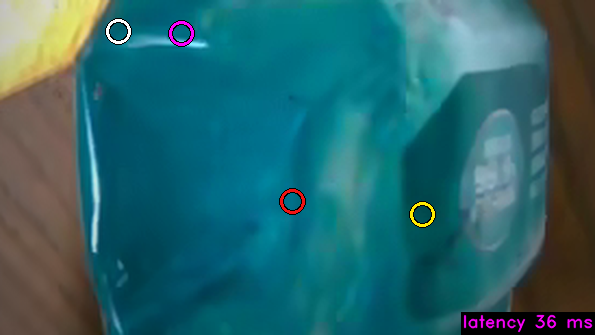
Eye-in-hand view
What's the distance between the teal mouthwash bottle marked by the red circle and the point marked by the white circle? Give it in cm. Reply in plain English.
Around 2.2 centimetres, point to point.
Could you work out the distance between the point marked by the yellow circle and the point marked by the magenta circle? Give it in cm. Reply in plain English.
Close to 2.6 centimetres.
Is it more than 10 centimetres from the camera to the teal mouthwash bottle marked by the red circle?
no
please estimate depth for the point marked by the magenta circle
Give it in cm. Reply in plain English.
Depth: 6.1 centimetres.
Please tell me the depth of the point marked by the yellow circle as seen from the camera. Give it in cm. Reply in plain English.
Estimated at 6.1 centimetres.
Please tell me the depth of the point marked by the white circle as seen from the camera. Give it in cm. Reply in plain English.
Roughly 6.4 centimetres from the viewpoint.
